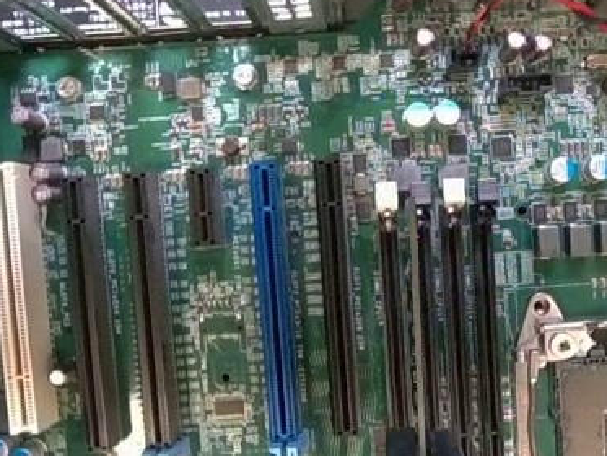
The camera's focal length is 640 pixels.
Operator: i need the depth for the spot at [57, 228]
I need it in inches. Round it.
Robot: 9 in.
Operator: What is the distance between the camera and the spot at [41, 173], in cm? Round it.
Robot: 22 cm.
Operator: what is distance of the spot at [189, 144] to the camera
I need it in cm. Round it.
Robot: 22 cm.
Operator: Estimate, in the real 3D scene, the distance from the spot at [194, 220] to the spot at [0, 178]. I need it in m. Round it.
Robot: 0.06 m.
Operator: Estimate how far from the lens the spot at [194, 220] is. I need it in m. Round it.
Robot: 0.21 m.
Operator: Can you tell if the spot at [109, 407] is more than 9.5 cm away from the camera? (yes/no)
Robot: Yes.
